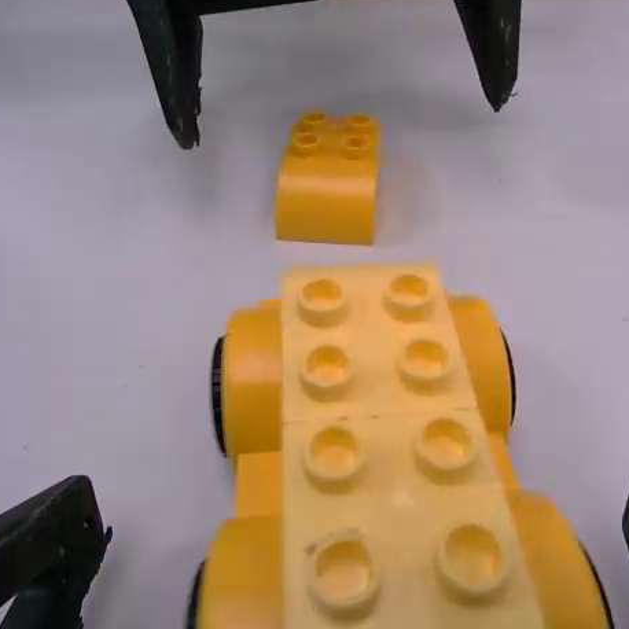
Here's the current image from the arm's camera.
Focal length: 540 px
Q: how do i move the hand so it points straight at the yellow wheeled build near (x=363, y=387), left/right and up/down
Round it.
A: Adjust 0 inches left and 1 inch up.
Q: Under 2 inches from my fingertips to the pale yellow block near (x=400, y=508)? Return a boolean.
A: True
